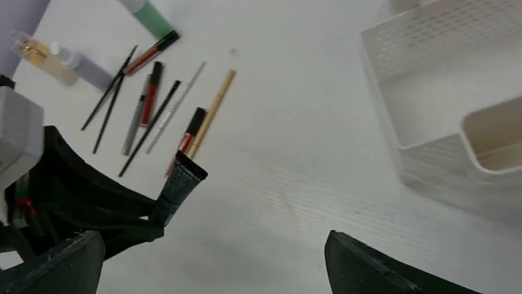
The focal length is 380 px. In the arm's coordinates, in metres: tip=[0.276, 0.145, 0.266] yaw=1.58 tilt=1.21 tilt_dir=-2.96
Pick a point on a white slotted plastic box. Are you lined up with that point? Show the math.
White slotted plastic box: pixel (443, 60)
Spot straight below the gripper: (330, 278)
Offset right in the image ≈ 0.136 m
Offset up in the image ≈ 0.211 m
Image right, in the arm's axes = (cos(yaw), sin(yaw)) = (cos(1.58), sin(1.58)) = (-0.009, 1.000)
Image up, in the arm's axes = (-sin(yaw), cos(yaw)) = (-1.000, -0.009)
Move = offset right * image right + offset up * image up = 0.136 * (-0.009, 1.000) + 0.211 * (-1.000, -0.009) = (-0.212, 0.134) m
New position = tip + move = (0.276, 0.145) + (-0.212, 0.134) = (0.064, 0.279) m
Distance to move = sqrt((-0.212)^2 + 0.134^2) = 0.251 m
Lined up (within 0.02 m)? 0.251 >= 0.02, so no
